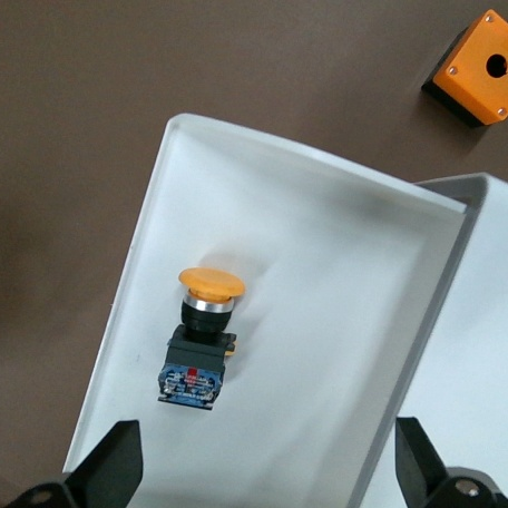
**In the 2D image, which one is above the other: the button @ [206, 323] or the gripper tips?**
the button @ [206, 323]

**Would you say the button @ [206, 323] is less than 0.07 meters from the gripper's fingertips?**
nope

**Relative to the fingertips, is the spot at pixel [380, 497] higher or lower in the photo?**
lower

